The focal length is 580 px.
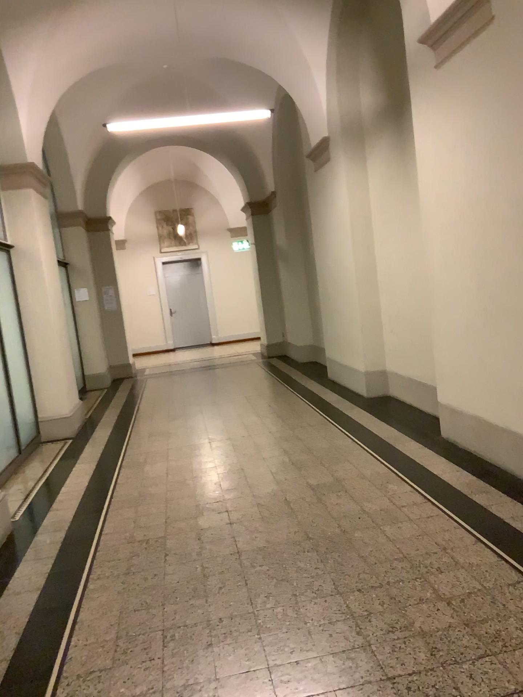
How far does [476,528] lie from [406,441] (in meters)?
1.65

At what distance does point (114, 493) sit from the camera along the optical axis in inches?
170

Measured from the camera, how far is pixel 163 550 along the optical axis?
3.29m

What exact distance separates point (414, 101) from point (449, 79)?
629 mm

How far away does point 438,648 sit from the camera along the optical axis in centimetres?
217

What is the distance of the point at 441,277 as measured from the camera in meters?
4.46

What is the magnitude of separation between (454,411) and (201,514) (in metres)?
2.09

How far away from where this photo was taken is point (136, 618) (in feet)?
8.63

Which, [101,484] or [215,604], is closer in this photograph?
[215,604]

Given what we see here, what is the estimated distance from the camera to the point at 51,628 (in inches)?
103

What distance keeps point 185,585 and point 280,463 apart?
1848mm

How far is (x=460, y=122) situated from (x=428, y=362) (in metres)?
1.96

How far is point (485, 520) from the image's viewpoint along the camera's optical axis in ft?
10.4

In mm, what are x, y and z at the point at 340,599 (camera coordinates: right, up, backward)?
(356, -1146, -2576)

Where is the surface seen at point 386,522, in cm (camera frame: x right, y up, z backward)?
(72, -103, -330)

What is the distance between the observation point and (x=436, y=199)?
4.41m

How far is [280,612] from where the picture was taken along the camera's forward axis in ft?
8.32

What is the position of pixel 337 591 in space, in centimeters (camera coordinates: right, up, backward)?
(35, -114, -264)

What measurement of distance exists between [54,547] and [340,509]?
1.75 metres
